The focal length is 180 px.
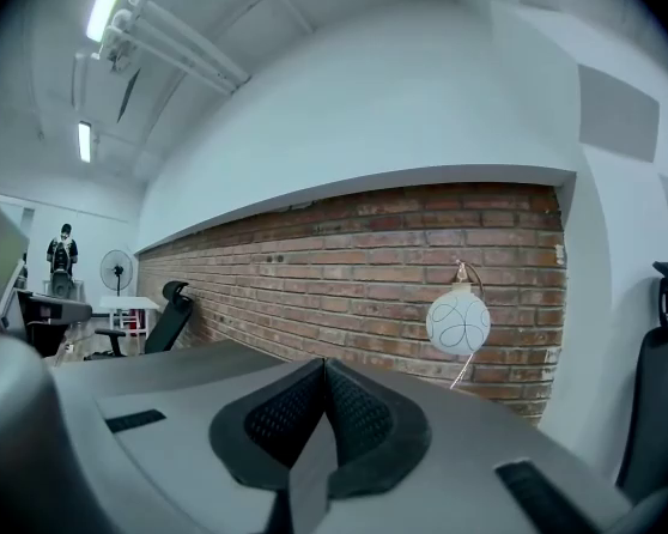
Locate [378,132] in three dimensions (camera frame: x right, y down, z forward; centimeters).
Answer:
(14.7, -43.4, 50.3)

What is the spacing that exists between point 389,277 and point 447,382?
0.386 m

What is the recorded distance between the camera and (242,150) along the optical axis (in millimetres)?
849

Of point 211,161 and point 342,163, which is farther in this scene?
point 211,161

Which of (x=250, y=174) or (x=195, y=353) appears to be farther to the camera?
(x=250, y=174)

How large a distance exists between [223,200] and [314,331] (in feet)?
2.693

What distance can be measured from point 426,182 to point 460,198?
0.126 m

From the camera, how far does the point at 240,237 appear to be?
948 millimetres

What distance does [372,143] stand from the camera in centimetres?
50.7

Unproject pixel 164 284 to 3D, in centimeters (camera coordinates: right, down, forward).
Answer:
(-190.6, 18.1, 156.8)

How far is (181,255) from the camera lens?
136.7cm

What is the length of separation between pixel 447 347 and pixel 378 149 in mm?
557

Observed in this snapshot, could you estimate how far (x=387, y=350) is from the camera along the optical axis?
548 millimetres

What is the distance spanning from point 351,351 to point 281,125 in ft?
3.389

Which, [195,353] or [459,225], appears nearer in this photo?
[459,225]

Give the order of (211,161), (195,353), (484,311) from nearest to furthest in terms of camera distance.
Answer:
(484,311) → (195,353) → (211,161)

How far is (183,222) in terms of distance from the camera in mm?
1112

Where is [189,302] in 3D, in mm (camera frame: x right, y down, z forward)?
(-969, 232, 1002)

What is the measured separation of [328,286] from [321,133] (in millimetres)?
588

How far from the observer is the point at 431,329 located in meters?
0.328

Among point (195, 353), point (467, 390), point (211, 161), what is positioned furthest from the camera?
point (211, 161)

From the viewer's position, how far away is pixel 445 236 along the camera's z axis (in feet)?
1.687

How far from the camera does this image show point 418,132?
1.467ft
